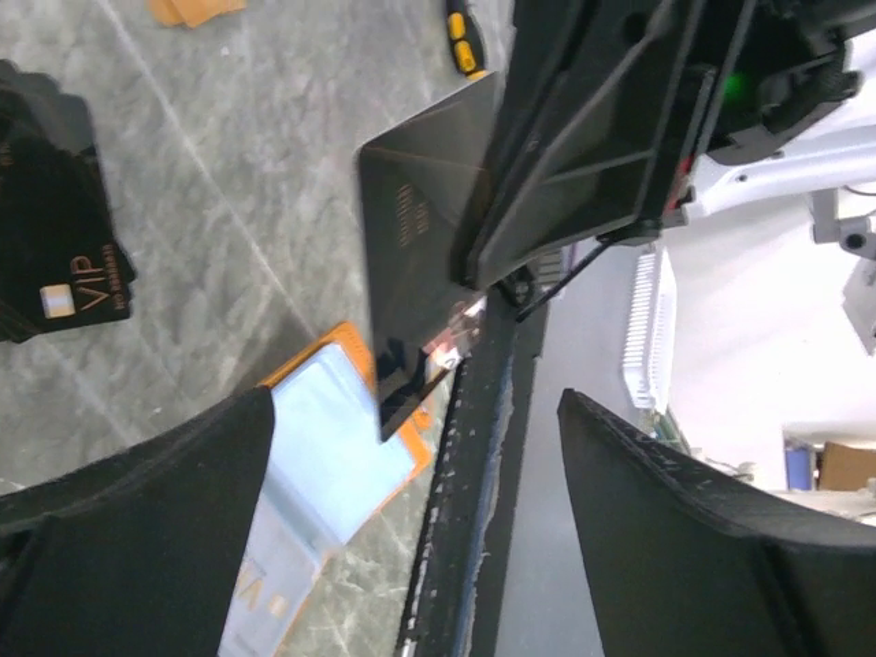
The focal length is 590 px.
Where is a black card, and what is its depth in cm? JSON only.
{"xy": [420, 163], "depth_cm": 13.5}
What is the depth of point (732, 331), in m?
1.609
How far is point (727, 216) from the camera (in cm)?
117.1
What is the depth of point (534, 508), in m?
0.535
